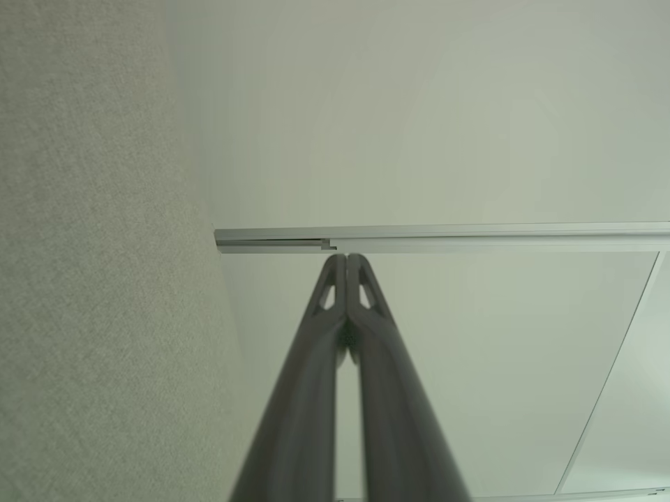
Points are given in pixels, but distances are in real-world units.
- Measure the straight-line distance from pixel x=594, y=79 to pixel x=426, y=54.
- about 30.7 centimeters
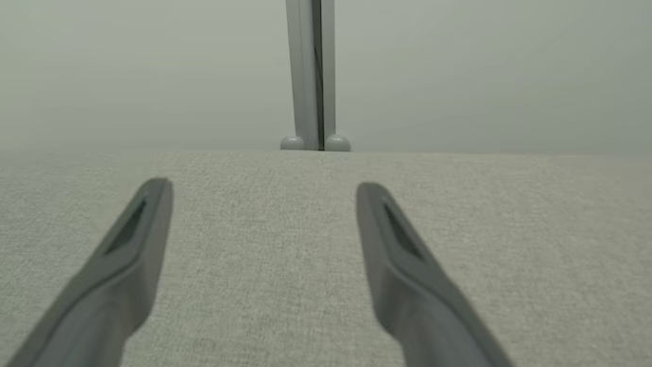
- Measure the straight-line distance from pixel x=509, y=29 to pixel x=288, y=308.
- about 52.0 centimeters
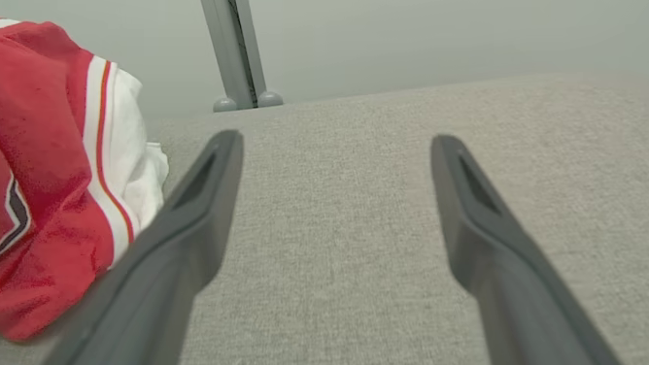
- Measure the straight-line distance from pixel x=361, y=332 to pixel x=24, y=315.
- about 15.6 centimeters
